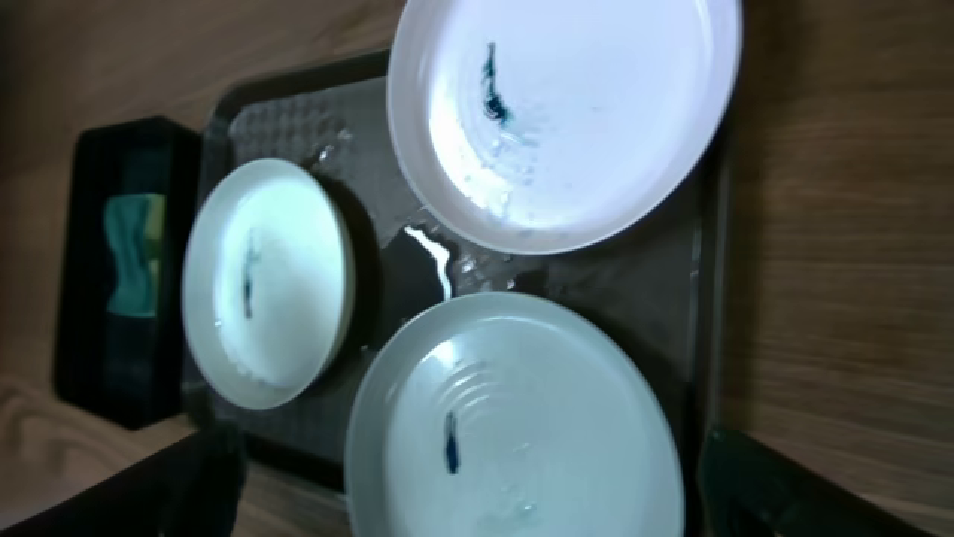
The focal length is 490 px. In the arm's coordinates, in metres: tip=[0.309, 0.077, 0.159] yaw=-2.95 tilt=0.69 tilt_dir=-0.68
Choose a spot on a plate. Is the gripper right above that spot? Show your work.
Plate: pixel (512, 437)
Where the gripper would land: (622, 365)
Error right in the picture ≈ -0.060 m
Error up in the picture ≈ -0.043 m
Picture right, in the arm's axes = (cos(yaw), sin(yaw)) = (cos(-2.95), sin(-2.95)) = (-0.982, -0.190)
Picture up, in the arm's axes = (-sin(yaw), cos(yaw)) = (0.190, -0.982)
Move = error right × picture right + error up × picture up = -0.060 × (-0.982, -0.190) + (-0.043) × (0.190, -0.982) = (0.051, 0.054) m
New position = tip + move = (0.309, 0.077) + (0.051, 0.054) = (0.360, 0.131) m
Length of the move = √(0.051² + 0.054²) = 0.074 m
Lined up (within 0.02 m)? 0.074 ≥ 0.02, so no
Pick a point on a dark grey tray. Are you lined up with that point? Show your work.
Dark grey tray: pixel (303, 117)
Where the gripper would land: (622, 365)
Error right in the picture ≈ -0.241 m
Error up in the picture ≈ 0.171 m
Picture right, in the arm's axes = (cos(yaw), sin(yaw)) = (cos(-2.95), sin(-2.95)) = (-0.982, -0.190)
Picture up, in the arm's axes = (-sin(yaw), cos(yaw)) = (0.190, -0.982)
Move = error right × picture right + error up × picture up = -0.241 × (-0.982, -0.190) + 0.171 × (0.190, -0.982) = (0.269, -0.122) m
New position = tip + move = (0.309, 0.077) + (0.269, -0.122) = (0.578, -0.045) m
Length of the move = √(0.269² + (-0.122)²) = 0.295 m
Lined up (within 0.02 m)? 0.295 ≥ 0.02, so no
